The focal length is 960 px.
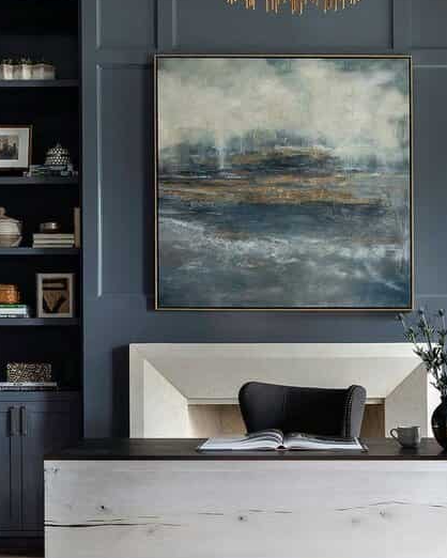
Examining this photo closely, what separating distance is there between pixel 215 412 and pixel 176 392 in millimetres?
327

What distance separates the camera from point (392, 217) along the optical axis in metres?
5.18

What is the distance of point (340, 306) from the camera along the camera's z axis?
5.15m

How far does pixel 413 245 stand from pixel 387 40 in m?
1.11

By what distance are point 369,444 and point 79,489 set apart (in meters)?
1.11

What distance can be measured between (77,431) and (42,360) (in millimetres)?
646

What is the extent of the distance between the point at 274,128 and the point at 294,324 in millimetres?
1057

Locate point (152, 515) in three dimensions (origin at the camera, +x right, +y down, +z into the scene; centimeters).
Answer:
(-24, 80, 322)

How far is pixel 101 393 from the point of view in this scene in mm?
5232

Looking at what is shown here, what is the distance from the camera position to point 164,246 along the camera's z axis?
5.23 m

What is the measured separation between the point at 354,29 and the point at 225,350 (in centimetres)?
186

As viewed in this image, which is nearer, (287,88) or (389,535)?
(389,535)

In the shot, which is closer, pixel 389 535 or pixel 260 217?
pixel 389 535

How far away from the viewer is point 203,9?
5306mm

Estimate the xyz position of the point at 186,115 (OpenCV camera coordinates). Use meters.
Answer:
(-0.19, -0.87, 5.26)

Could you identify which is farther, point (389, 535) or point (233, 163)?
point (233, 163)

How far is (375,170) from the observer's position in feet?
17.0

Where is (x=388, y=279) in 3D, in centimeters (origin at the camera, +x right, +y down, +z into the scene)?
(89, 0, 515)

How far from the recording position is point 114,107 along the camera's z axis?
5332 millimetres

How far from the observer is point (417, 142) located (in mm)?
5219

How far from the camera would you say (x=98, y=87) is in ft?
17.5
